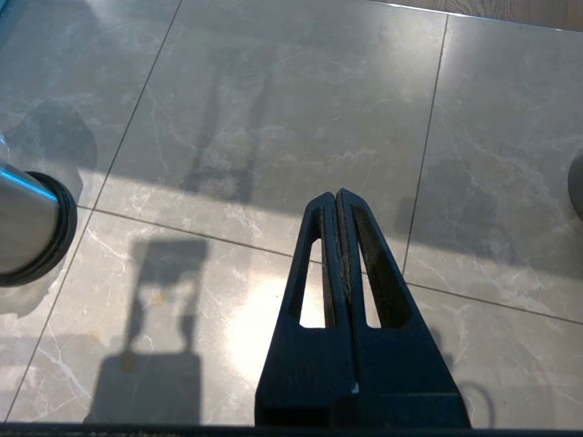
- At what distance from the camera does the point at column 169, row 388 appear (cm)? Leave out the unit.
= 64.1
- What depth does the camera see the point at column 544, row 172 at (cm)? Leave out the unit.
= 68.5
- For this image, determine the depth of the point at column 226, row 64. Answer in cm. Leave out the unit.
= 81.7
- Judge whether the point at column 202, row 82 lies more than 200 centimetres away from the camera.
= no
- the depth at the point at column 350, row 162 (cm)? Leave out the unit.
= 72.9
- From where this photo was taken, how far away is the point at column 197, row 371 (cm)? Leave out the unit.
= 64.5
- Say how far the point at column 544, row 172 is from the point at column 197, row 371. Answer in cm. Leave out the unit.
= 70.3
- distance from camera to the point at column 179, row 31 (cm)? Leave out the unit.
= 85.1
